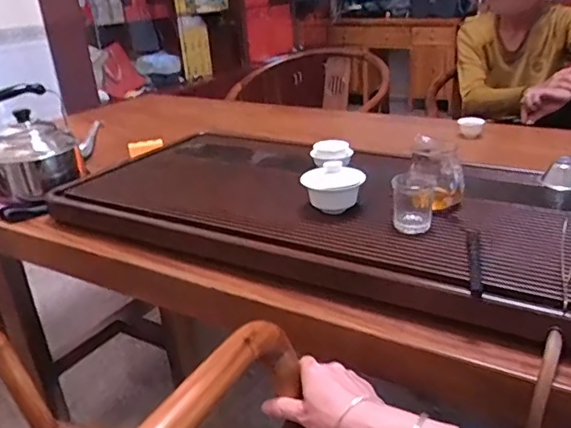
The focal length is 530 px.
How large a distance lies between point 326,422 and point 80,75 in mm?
2245

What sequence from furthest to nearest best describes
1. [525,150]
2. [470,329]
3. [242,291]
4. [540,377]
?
1. [525,150]
2. [242,291]
3. [470,329]
4. [540,377]

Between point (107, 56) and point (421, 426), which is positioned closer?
point (421, 426)

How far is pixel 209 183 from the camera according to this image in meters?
1.002

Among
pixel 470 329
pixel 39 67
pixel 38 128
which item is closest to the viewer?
pixel 470 329

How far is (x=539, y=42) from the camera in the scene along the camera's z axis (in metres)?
1.439

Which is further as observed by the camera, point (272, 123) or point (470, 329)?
point (272, 123)

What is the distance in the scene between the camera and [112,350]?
1.694m

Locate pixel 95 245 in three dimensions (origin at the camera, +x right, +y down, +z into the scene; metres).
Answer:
(-0.285, 0.048, 0.820)

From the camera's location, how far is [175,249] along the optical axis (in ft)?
2.531

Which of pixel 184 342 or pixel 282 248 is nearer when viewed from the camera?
pixel 282 248

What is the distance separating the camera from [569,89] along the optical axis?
1297 millimetres

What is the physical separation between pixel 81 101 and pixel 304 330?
2126mm

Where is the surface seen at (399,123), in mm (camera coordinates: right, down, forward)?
(281, -223, 1298)

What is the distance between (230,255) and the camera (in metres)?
0.711

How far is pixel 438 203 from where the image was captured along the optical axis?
2.351 feet

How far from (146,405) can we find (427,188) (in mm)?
1193

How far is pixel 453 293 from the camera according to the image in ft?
1.829

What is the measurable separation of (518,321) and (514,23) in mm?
1207

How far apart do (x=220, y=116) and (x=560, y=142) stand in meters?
0.912

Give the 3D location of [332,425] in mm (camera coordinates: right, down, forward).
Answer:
(42, 190, 477)

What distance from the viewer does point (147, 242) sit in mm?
798

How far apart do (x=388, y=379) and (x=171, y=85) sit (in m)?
2.469
